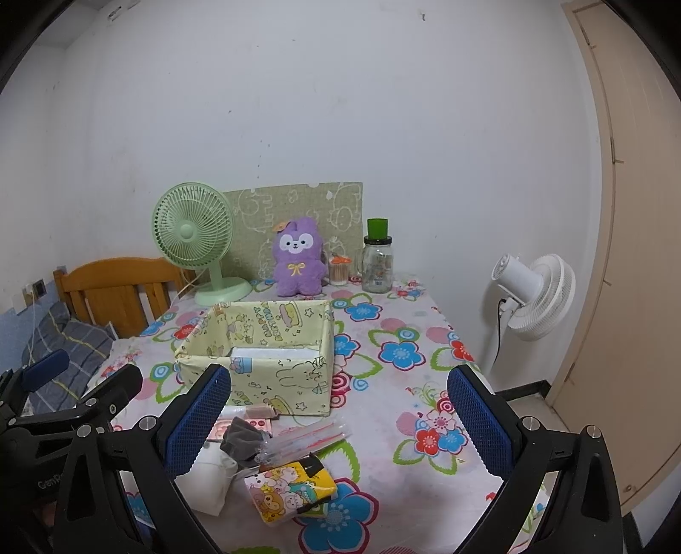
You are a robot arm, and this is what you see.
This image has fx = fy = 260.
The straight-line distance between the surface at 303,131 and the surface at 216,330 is 58.5 centimeters.
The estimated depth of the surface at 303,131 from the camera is 64.1 centimeters.
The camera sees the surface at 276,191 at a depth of 71.0 centimeters.
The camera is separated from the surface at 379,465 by 24.2 centimeters.
